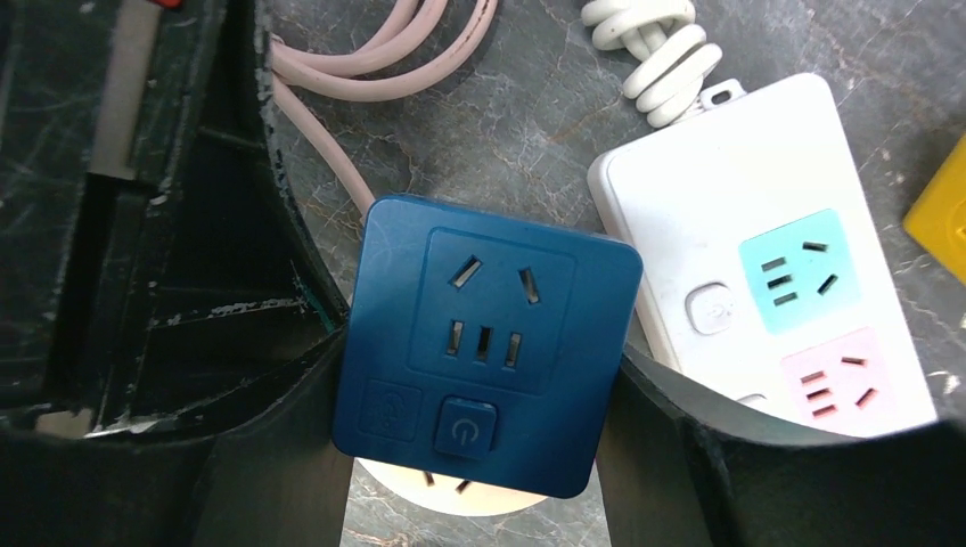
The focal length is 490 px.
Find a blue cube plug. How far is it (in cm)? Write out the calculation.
Pixel: (490, 308)
Endpoints: (349, 319), (615, 376)
Size in pixels = sqrt((615 - 349)**2 + (376 - 319)**2) = 272 px
Actual size ~ 5.8 cm
Depth = focal length * actual size / size in pixels = 490 * 5.8 / 272 = 10.4 cm
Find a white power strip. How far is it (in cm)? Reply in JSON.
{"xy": [741, 228], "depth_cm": 16.1}
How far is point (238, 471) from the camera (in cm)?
6.7
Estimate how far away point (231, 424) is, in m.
0.074
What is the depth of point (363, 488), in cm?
20.8
